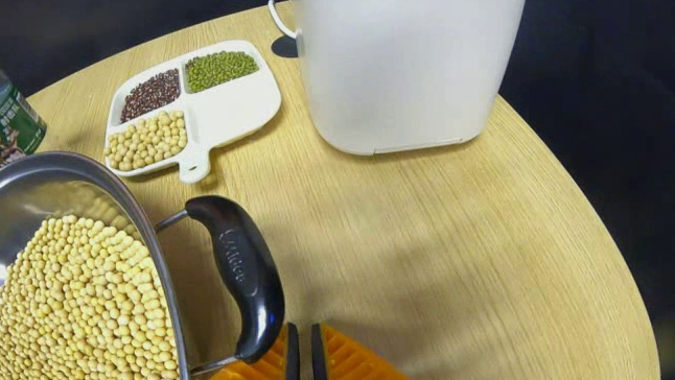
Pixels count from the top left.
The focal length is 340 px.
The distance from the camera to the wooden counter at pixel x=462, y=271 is 16.5 cm.
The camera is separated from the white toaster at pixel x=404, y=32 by 13.5 cm.
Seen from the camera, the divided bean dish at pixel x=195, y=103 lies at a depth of 23.1 cm.
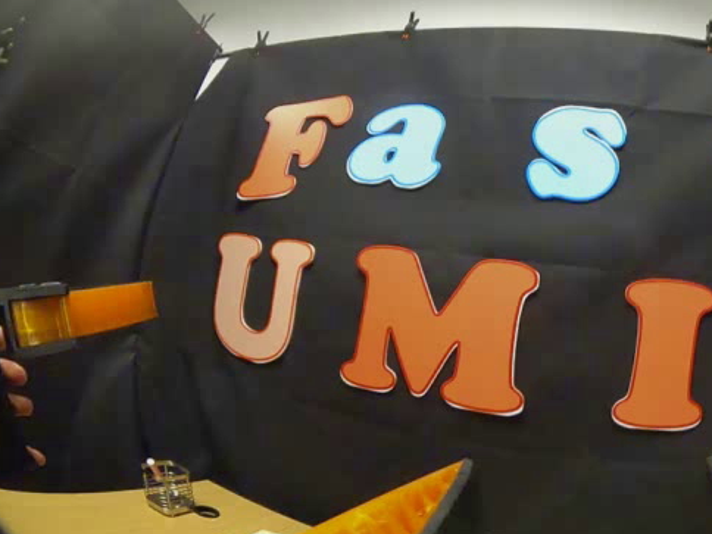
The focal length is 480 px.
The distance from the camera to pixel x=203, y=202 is 102.1 cm.
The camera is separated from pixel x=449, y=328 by 77.9 cm.
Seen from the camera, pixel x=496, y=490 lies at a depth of 69.2 cm.
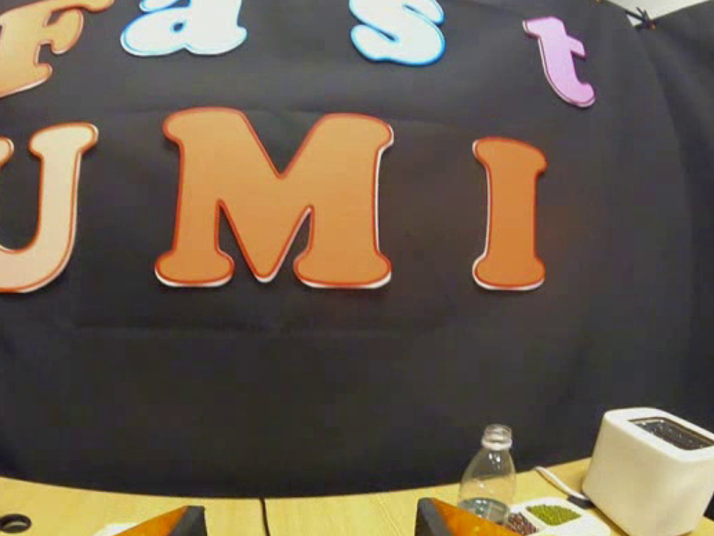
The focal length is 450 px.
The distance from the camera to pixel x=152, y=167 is 54.7 cm.
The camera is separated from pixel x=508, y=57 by 70.8 cm.
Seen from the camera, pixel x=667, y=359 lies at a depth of 75.1 cm.
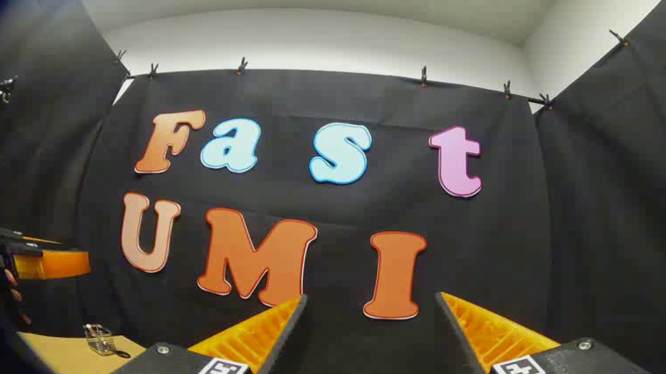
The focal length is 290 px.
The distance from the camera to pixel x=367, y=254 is 71.3 cm.
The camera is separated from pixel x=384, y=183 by 76.3 cm.
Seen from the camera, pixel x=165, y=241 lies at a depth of 76.1 cm.
